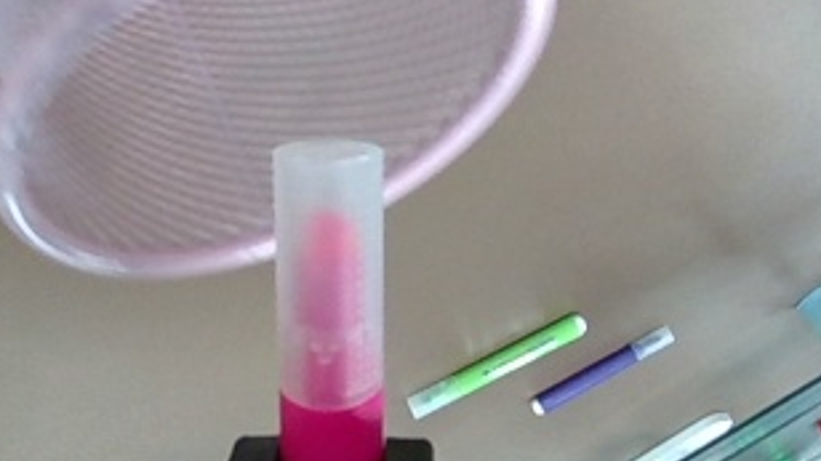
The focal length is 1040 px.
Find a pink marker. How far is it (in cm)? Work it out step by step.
Location: (329, 203)
Edge pixels: (281, 438), (382, 438)
Apparent span = 382 - 281 = 101 px
Actual span ~ 1.4 cm
Distance = focal length * actual span / apparent span = 1040 * 1.4 / 101 = 14.4 cm
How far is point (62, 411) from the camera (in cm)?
45.7
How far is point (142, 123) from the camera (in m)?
0.179
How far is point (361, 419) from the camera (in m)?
0.145
